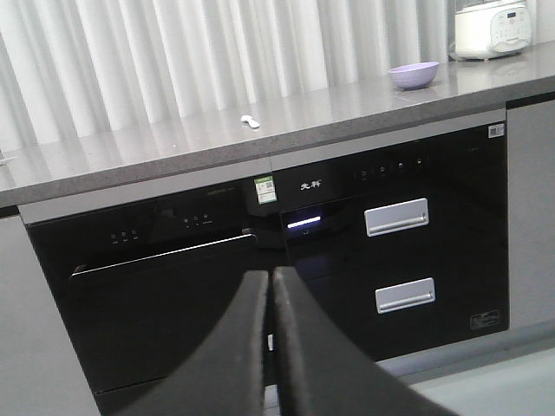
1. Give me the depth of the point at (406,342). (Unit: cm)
approximately 127.1 centimetres
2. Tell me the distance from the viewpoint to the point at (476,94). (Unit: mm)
approximately 1034 millimetres
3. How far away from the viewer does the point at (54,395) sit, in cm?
approximately 116.9 centimetres
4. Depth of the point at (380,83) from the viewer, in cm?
approximately 144.8 centimetres
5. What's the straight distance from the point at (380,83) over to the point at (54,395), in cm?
approximately 134.5 centimetres
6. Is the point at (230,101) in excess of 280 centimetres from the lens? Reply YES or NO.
NO
